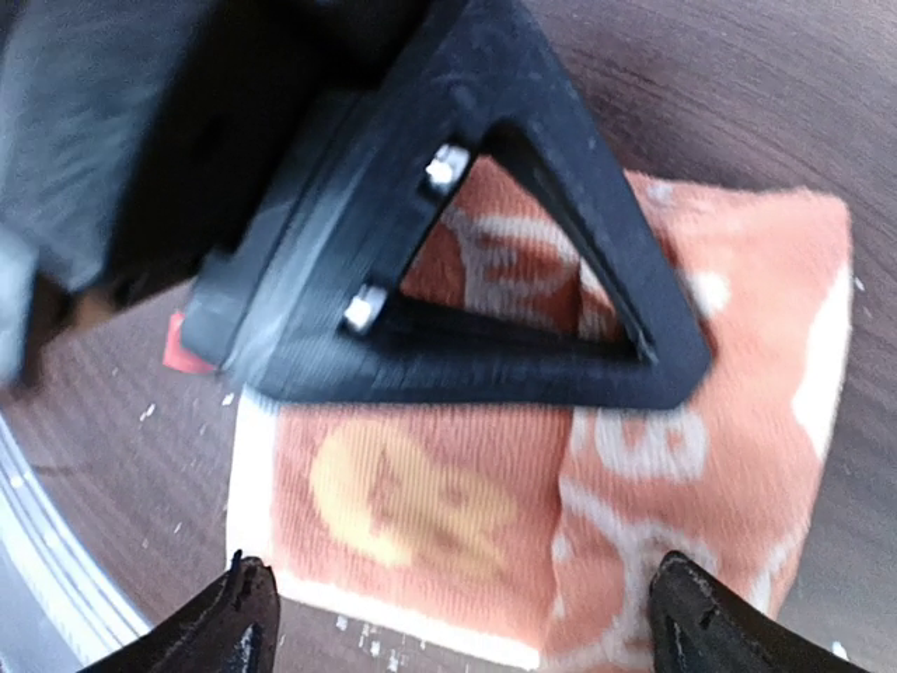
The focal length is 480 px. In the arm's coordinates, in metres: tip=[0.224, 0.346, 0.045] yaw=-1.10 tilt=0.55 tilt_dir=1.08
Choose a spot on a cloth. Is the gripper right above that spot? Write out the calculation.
Cloth: at (499, 533)
Going straight down, the gripper lands at: (486, 556)
Error right in the image ≈ 0.003 m
Error up in the image ≈ 0.006 m
Image right, in the arm's axes = (cos(yaw), sin(yaw)) = (cos(-1.10), sin(-1.10)) = (0.454, -0.891)
Image up, in the arm's axes = (-sin(yaw), cos(yaw)) = (0.891, 0.454)
Move = error right × image right + error up × image up = 0.003 × (0.454, -0.891) + 0.006 × (0.891, 0.454) = (0.007, 0.000) m
Goal = tip + move = (0.224, 0.346) + (0.007, 0.000) = (0.231, 0.346) m
Distance to move = √(0.007² + 0.000²) = 0.007 m
Lined up (within 0.02 m)? 0.007 < 0.02, so yes
